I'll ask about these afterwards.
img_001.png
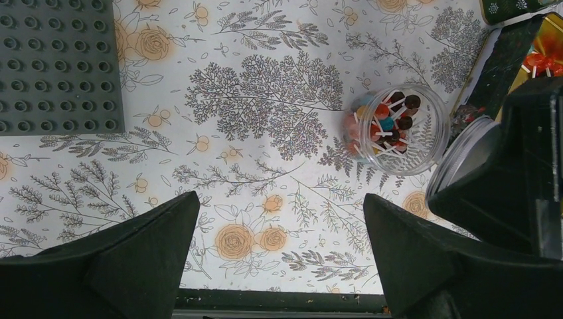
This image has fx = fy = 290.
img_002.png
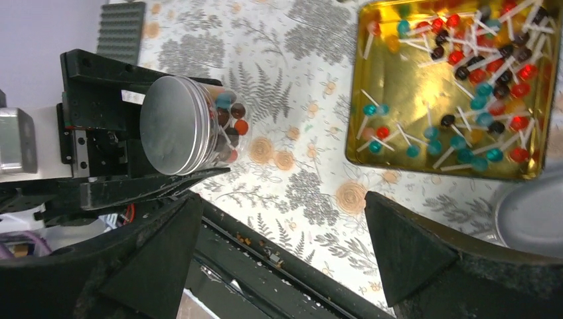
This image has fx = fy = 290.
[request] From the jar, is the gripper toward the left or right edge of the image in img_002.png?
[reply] Right.
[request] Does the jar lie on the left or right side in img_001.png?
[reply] Right.
